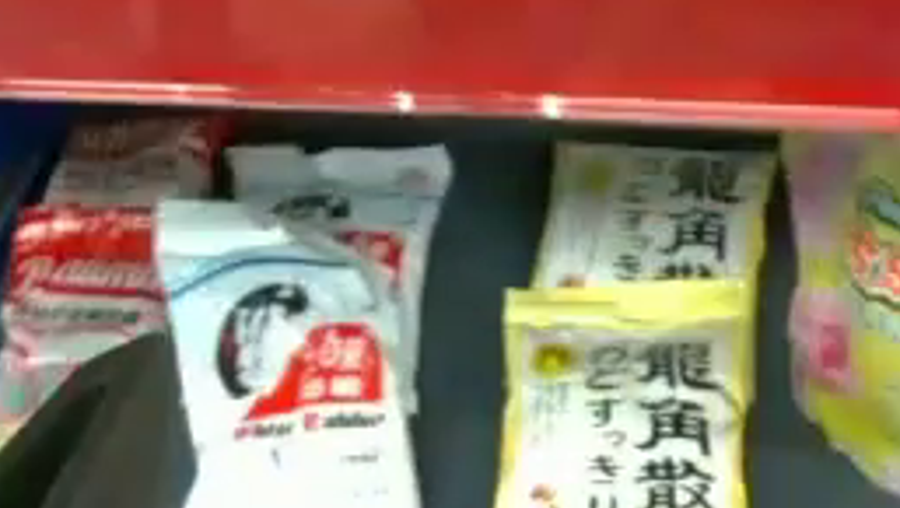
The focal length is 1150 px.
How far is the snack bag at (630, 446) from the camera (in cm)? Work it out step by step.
Real size ≈ 12.5 cm
Endpoints: (504, 445), (739, 448)
Size in the image = √((739 − 504)² + (448 − 445)²) = 235 px
Distance from the camera = focal length × real size / size in the image = 1150 × 12.5 / 235 = 61.2 cm
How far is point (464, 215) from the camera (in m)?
0.724
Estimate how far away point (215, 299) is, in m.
0.659
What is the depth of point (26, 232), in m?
0.726
